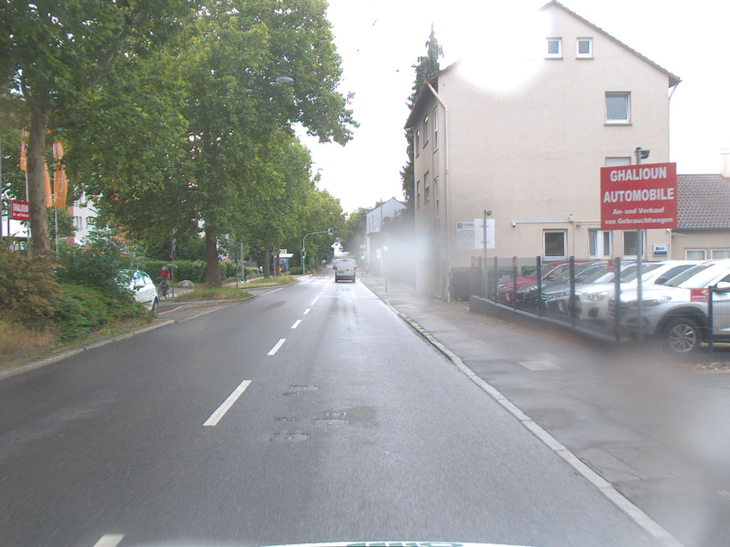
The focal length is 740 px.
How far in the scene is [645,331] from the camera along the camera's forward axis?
12.0 metres

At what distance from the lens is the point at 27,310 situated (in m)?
12.4

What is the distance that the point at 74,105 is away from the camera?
1596 centimetres

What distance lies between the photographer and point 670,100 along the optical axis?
3335 centimetres

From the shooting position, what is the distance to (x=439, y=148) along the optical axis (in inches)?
1305

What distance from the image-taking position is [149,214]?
3949 centimetres

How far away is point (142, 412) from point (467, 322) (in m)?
12.7

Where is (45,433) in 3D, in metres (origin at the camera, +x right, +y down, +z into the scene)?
(-3.05, 1.45, 7.05)

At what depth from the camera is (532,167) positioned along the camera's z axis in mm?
33168

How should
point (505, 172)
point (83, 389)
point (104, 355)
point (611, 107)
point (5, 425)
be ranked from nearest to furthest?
point (5, 425) → point (83, 389) → point (104, 355) → point (505, 172) → point (611, 107)

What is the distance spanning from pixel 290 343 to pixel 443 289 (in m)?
18.5

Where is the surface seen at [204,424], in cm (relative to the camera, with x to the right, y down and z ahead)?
(-159, 143, 730)

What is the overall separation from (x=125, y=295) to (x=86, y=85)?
470 cm

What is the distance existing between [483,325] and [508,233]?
15.3m

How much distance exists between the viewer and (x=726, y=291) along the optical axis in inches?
502

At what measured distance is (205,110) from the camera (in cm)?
3392

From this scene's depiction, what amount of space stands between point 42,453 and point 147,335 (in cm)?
1104

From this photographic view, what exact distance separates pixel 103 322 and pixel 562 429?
39.4 ft

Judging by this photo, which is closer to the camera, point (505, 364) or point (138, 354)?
point (505, 364)

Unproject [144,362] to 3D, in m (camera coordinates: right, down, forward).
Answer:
(-3.68, 1.41, 12.30)

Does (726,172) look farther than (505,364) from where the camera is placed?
Yes

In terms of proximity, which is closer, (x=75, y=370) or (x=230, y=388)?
(x=230, y=388)

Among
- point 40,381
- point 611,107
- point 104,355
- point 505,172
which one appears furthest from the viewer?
point 611,107
